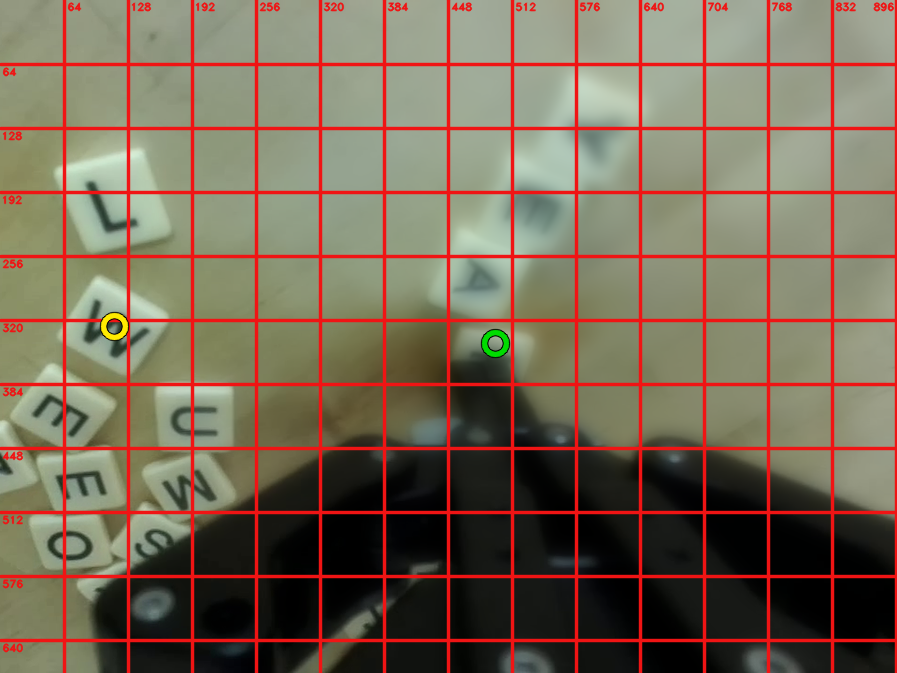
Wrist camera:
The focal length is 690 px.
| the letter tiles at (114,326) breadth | 0.8 inches |
